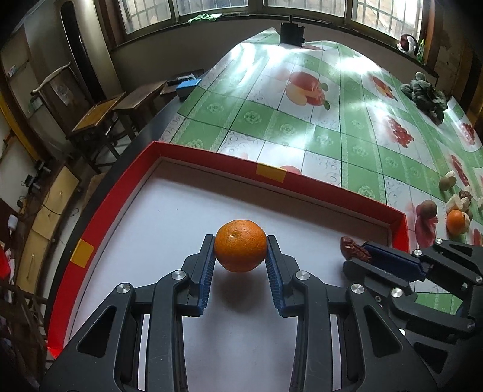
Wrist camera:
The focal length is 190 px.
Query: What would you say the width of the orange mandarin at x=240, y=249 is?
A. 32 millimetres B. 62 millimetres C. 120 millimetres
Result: A
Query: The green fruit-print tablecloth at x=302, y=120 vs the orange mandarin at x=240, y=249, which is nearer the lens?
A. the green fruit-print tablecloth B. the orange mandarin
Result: B
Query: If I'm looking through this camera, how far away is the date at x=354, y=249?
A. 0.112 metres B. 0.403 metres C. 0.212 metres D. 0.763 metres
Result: A
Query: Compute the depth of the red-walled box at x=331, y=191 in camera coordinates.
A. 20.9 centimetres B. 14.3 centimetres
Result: B
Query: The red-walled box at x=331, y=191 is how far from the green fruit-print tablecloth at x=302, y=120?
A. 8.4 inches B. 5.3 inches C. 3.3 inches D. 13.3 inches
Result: B
